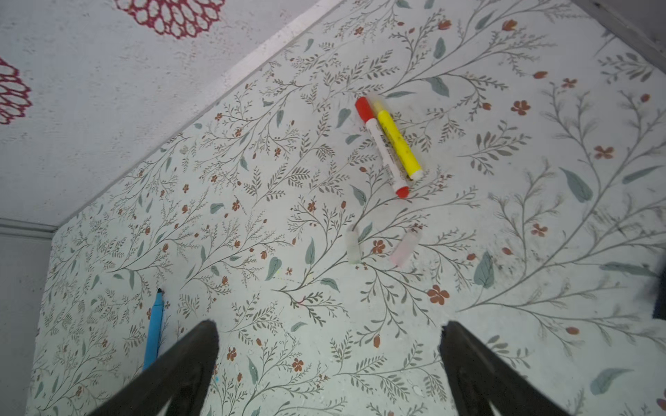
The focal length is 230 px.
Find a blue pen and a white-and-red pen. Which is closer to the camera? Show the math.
Blue pen: pixel (156, 312), depth ≈ 38.2 cm
White-and-red pen: pixel (401, 189), depth ≈ 26.6 cm
Comparison: 26.6 < 38.2
Closer: white-and-red pen
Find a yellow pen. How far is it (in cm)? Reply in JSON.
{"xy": [403, 152], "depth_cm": 27.5}
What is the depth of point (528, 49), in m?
0.262
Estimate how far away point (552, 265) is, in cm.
20.9
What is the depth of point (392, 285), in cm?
25.7
